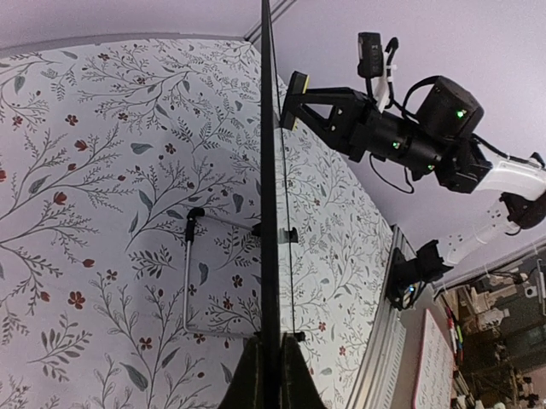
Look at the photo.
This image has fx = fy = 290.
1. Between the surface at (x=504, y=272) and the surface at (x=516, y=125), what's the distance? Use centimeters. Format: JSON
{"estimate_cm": 47.1}
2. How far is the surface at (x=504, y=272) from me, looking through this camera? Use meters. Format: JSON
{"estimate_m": 0.712}
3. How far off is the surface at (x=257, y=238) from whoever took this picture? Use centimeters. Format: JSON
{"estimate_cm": 42.0}
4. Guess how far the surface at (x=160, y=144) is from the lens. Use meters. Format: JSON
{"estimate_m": 0.373}
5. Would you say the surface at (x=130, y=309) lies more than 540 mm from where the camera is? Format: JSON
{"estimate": false}
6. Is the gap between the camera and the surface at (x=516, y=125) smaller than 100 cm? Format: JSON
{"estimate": true}
